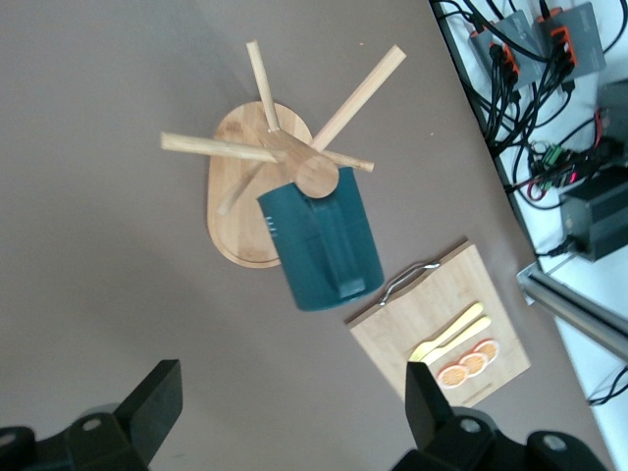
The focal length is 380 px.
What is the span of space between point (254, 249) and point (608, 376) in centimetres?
85.7

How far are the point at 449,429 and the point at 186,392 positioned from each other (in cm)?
57.0

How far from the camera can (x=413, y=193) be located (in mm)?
557

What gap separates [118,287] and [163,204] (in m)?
0.130

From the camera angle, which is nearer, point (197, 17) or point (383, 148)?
point (197, 17)

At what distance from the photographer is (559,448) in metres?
0.093

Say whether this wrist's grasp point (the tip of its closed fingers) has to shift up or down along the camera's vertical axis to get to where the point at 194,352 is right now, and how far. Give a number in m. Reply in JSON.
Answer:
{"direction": "down", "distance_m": 0.107}

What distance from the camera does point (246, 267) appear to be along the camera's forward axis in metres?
0.538

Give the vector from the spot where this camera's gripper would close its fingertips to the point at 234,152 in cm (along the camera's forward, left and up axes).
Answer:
(7.1, 4.1, 11.6)

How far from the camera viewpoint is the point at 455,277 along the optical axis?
61.0cm

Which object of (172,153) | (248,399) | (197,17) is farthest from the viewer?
(248,399)

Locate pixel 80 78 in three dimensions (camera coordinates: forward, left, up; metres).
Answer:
(0.411, 0.258, 0.175)

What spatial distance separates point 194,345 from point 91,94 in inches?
14.02

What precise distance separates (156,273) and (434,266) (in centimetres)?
41.1

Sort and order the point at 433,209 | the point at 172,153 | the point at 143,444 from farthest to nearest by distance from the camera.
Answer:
the point at 433,209 > the point at 172,153 > the point at 143,444

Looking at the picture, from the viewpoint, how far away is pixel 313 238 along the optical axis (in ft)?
0.862

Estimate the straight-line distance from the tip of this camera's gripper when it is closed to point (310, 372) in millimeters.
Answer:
493

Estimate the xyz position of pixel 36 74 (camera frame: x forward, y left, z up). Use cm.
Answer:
(40.0, 29.7, 17.6)

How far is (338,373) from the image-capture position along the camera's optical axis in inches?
25.45

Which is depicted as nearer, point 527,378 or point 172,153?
point 172,153

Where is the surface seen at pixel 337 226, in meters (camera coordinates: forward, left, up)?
(0.248, -0.013, 0.009)

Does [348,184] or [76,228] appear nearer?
[348,184]

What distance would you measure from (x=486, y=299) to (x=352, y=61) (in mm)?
439

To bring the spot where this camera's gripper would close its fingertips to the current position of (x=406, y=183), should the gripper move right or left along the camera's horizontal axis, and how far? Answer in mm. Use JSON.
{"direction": "right", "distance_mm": 140}

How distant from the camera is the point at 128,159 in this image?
1.481 feet

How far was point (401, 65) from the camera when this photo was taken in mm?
488

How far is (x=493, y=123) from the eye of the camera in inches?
19.80
